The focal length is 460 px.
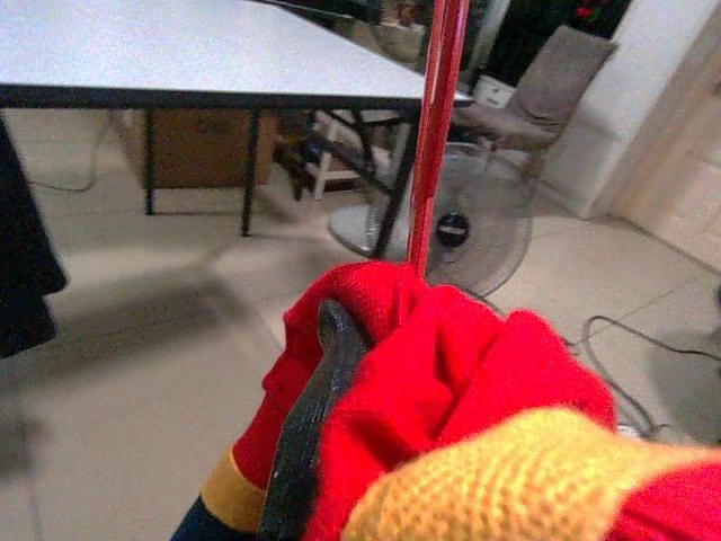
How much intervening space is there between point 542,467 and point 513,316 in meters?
0.029

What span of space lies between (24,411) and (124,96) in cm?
71.6

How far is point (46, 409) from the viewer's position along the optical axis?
90.1 centimetres

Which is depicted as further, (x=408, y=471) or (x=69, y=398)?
(x=69, y=398)

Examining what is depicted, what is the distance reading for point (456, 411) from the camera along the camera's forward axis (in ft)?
0.211

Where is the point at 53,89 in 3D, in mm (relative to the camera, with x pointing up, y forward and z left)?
(196, 487, 337)

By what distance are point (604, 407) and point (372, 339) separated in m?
0.037

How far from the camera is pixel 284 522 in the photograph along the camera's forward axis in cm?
6.9

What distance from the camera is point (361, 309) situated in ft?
0.278

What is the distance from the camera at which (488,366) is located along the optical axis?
0.066 m

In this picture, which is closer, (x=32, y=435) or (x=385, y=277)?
(x=385, y=277)

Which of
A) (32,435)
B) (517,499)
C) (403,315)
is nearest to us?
(517,499)

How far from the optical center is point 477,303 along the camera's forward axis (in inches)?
3.36

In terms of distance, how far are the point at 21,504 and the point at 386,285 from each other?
988mm

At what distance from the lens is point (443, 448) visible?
6.2 cm

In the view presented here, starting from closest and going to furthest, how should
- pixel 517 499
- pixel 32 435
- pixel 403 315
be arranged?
1. pixel 517 499
2. pixel 403 315
3. pixel 32 435

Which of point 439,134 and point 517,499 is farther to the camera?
point 439,134

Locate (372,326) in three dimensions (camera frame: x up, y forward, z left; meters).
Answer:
(-0.010, 0.082, -0.001)

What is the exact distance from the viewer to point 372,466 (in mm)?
64

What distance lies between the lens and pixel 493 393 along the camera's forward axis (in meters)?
0.065

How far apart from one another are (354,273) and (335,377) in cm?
2.5

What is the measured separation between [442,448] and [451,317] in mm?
23

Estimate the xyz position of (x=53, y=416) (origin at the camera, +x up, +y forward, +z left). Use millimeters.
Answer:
(-285, 895, 619)
